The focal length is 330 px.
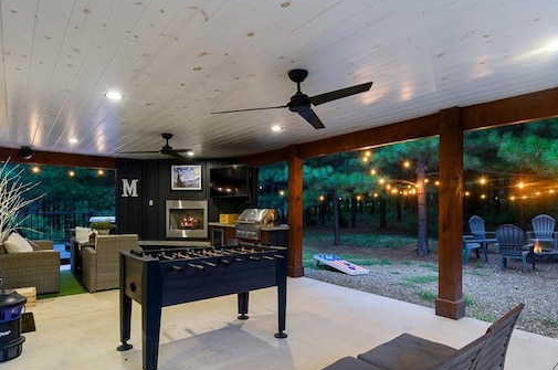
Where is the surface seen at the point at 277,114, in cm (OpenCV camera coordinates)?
(-1, -86, 416)

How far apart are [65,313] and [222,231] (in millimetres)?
3477

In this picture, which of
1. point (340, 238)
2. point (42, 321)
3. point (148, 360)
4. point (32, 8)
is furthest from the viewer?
point (340, 238)

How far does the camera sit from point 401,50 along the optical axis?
250 cm

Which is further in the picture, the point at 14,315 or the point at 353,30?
the point at 14,315

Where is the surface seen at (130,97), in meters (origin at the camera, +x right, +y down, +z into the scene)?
(-1.55, -0.91, 3.58)

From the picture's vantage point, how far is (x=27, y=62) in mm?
2740

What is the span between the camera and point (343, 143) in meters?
5.31

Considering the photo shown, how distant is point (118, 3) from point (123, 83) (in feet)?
4.37

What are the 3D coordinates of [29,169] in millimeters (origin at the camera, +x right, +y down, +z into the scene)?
(-8878, -529, 12027)

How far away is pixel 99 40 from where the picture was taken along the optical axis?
7.77ft

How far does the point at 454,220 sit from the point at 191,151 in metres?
4.94

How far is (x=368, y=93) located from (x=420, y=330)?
2544mm

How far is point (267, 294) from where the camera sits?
4967mm

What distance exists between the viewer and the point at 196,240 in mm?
7943

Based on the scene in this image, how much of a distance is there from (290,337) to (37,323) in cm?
290

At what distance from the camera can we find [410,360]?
1.96 m

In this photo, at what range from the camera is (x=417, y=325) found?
363cm

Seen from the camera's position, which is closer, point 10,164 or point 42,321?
point 42,321

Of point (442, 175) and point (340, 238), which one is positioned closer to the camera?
point (442, 175)

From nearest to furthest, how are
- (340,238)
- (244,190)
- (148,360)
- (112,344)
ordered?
(148,360) < (112,344) < (244,190) < (340,238)

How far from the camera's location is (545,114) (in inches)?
127

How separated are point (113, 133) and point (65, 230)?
554cm
